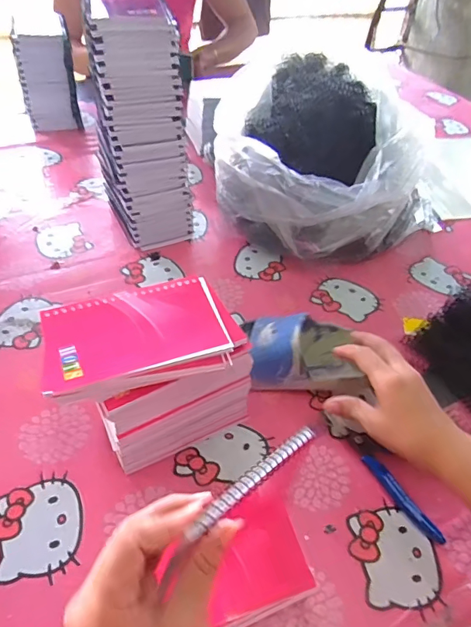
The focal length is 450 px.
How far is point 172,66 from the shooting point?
20.32 inches

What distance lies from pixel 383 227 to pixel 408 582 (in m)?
0.435

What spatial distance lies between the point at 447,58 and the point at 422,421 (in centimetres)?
219.0

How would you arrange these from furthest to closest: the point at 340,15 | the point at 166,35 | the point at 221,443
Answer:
1. the point at 340,15
2. the point at 166,35
3. the point at 221,443

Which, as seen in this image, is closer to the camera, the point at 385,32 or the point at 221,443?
the point at 221,443

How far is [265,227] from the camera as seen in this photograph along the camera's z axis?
624 millimetres

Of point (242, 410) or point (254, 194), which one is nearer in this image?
point (242, 410)

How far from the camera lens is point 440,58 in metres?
2.044

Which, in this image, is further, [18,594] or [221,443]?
[221,443]

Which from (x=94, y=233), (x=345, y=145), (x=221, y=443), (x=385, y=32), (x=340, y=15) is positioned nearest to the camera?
(x=221, y=443)

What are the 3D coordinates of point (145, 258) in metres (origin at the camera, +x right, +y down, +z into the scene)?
(-0.127, -0.077, 0.640)

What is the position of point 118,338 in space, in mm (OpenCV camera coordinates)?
(-89, 19, 345)

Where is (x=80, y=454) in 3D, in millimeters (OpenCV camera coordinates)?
(-148, 135, 434)

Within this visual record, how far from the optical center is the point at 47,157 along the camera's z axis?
82.1cm

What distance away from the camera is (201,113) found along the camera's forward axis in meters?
0.803

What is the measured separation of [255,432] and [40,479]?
0.208m

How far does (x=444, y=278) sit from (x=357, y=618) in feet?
1.494

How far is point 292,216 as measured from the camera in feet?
1.911

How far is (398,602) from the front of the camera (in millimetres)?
363

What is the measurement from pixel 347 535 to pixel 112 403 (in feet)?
0.772

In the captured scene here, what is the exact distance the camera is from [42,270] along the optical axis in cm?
61.2

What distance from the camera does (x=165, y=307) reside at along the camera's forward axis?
1.208ft

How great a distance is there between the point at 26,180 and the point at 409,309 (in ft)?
2.133
